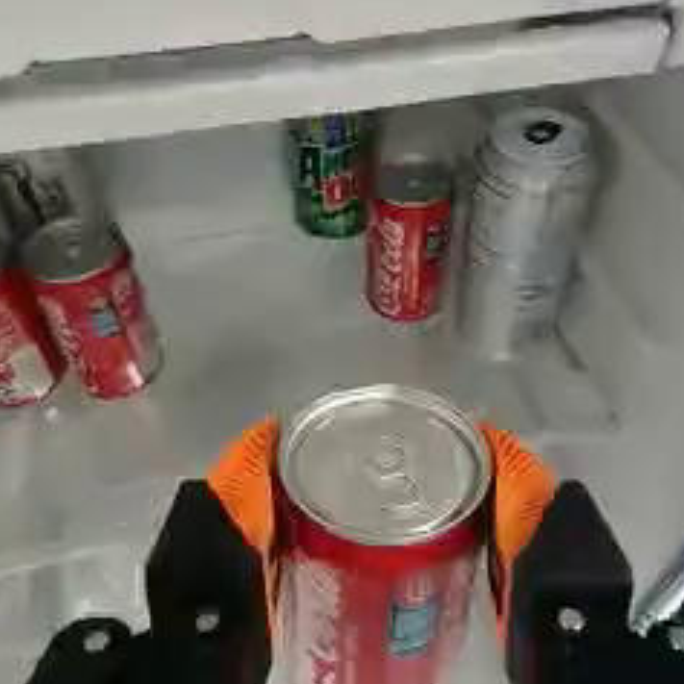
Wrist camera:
<question>If the small red can at (79, 264) slides left in the image, does the sideways gap between it and the green can at (330, 148) get smaller?</question>
<answer>no</answer>
<question>Suppose the picture is spun 180°: on which side of the small red can at (79, 264) does the green can at (330, 148) land, right or left?</question>
<answer>left</answer>
<question>Suppose the gripper picks items starting from the bottom of the frame and working up. Which of the small red can at (79, 264) or the green can at (330, 148) does it pick first?</question>
<answer>the small red can</answer>
<question>Reading the image from its top edge downward, does the green can at (330, 148) come before the small red can at (79, 264)?</question>
<answer>yes</answer>
